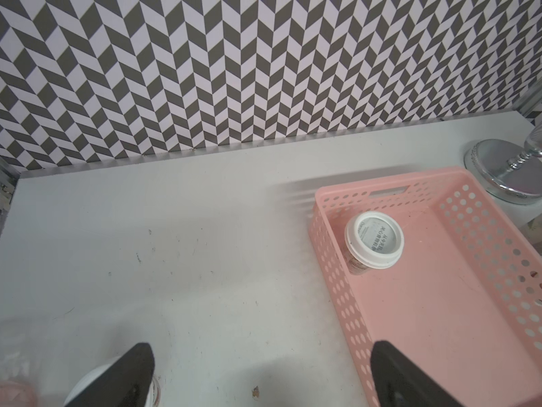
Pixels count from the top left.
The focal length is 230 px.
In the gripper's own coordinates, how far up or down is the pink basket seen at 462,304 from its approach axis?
Move 16.8 cm down.
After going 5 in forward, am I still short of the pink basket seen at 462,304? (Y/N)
Y
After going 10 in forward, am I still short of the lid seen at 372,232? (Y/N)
N
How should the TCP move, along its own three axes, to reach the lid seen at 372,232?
Move 16.0 cm right, 6.4 cm down and 19.4 cm forward.
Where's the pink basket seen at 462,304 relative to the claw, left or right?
Right, that's it.
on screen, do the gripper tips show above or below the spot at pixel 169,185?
In the shot, the gripper tips are below the spot at pixel 169,185.
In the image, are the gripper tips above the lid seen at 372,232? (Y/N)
N.
